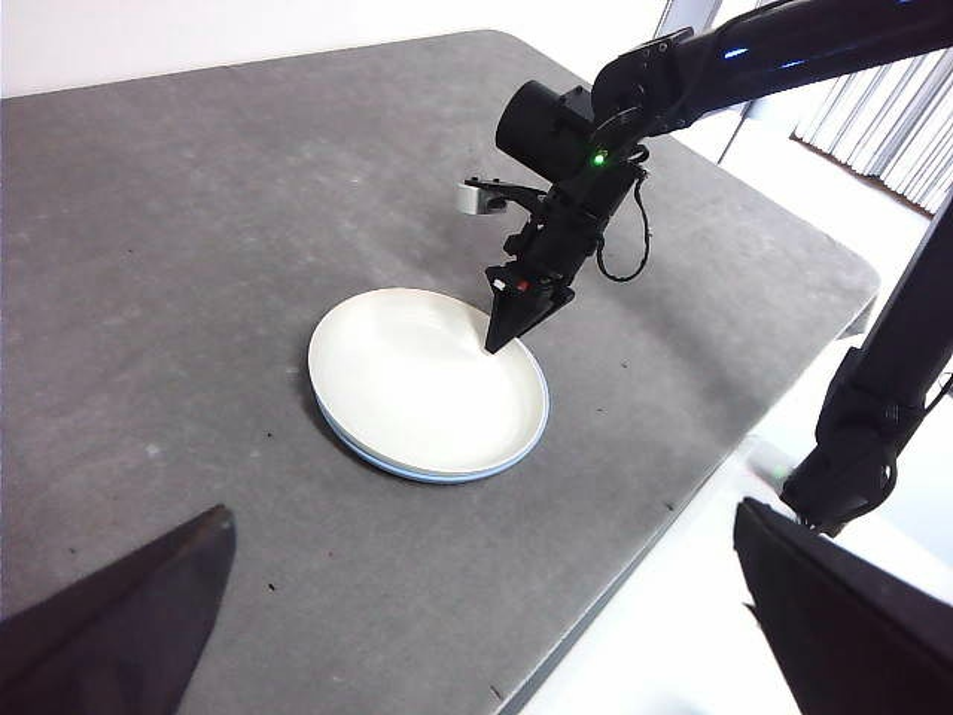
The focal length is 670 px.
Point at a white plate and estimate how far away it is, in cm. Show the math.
Location: (432, 408)
Edge pixels: (314, 331), (536, 442)
Size in the image = √((536 - 314)² + (442 - 331)²) = 248 px
Physical size ≈ 20.3 cm
Distance from the camera = focal length · physical size / size in the image = 670 · 20.3 / 248 = 54.8 cm
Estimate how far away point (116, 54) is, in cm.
78.1
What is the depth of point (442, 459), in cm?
53.3
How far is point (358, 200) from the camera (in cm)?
76.2
